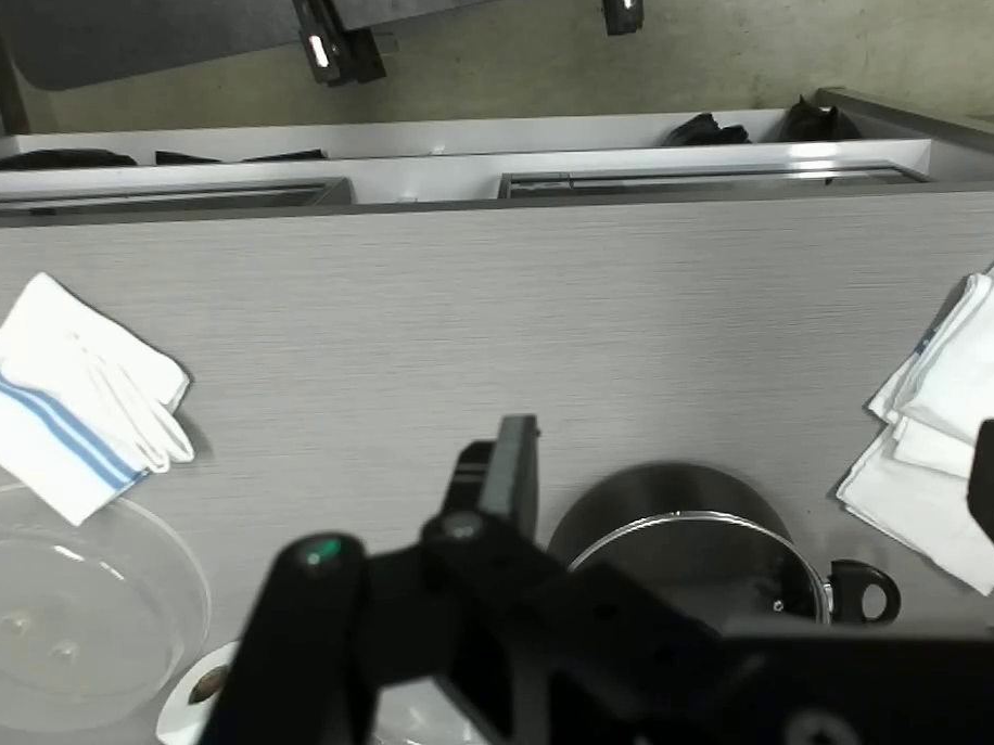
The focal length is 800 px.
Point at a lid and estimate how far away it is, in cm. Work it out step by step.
Pixel: (718, 567)
Edges: (624, 528), (827, 614)
Size in pixels = √((827 − 624)² + (614 − 528)²) = 220 px
True size ≈ 18.7 cm
Depth = focal length × true size / size in pixels = 800 × 18.7 / 220 = 68.0 cm
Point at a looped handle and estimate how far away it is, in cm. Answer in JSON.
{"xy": [854, 575], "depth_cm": 68.2}
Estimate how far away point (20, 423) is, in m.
0.673
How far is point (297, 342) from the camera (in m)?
0.684
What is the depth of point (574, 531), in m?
0.704
